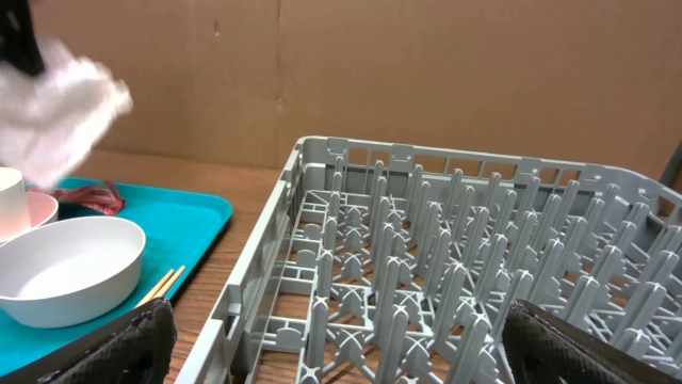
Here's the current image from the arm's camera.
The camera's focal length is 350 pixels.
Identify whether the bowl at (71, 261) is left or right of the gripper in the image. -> left
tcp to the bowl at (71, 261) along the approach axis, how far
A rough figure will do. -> 8in
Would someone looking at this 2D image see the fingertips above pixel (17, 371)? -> yes
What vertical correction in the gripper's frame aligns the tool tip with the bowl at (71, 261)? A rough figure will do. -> down: 5in
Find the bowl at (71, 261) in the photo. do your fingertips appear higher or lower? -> lower
